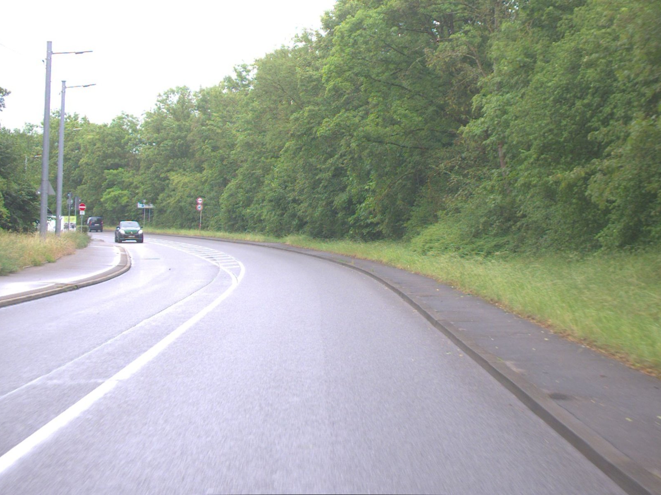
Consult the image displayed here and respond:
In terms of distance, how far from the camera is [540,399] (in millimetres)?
11661

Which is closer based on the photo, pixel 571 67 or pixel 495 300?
pixel 495 300

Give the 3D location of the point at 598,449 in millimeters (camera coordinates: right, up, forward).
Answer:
(1728, -1295, 9130)

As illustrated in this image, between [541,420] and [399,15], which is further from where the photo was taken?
[399,15]

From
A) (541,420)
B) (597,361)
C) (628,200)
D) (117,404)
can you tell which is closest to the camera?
(541,420)

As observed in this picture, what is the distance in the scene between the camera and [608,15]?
33.4m

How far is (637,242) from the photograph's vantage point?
32.4 meters

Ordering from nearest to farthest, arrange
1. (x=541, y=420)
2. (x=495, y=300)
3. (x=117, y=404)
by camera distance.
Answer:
(x=541, y=420) < (x=117, y=404) < (x=495, y=300)

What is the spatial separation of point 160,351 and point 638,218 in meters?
16.7

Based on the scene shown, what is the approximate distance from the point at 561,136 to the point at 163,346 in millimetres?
18875

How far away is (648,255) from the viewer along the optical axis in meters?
30.1

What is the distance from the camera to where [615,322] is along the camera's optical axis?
1545 centimetres

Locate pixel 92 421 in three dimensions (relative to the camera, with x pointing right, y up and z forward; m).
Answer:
(-1.83, -1.33, 10.87)

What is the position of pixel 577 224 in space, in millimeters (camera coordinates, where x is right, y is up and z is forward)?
(6344, 592, 36469)

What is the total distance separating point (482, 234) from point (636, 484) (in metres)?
38.0

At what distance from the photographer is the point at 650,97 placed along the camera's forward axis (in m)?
30.3

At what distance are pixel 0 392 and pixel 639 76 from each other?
16521 mm

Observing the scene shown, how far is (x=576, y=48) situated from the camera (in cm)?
3378

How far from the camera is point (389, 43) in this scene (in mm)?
58105

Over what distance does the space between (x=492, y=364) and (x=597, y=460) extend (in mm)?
5845

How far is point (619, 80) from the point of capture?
1269 inches

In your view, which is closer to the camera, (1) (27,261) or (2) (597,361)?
(2) (597,361)

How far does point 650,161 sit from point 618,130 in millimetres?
5356
